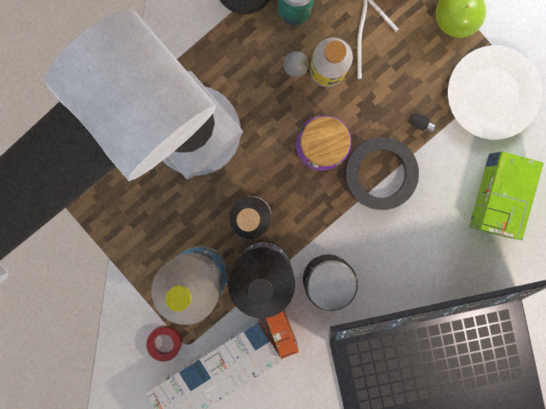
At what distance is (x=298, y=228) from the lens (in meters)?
1.270

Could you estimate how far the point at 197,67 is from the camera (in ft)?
4.155

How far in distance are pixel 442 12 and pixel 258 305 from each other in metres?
0.546

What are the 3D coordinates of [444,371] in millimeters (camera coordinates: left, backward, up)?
(-273, -1262, -265)

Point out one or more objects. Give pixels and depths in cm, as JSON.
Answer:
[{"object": "jar", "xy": [329, 282], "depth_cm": 117.4}, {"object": "plate", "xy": [495, 92], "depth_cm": 126.3}]

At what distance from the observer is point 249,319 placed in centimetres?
127.3

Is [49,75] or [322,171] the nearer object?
[49,75]

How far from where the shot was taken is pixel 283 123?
126.8cm

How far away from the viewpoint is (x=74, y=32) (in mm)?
2050

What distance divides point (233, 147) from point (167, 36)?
0.212 metres

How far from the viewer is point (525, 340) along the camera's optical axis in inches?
49.66

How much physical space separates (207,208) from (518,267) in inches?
19.90

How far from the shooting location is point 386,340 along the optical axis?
4.135 ft

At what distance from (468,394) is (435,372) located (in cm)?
6.4

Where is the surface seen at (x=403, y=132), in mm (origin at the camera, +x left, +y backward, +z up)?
(-209, -1268, 115)

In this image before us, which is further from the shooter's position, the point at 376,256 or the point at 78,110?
the point at 376,256

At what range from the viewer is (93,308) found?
6.758 feet

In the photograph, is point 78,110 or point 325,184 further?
point 325,184
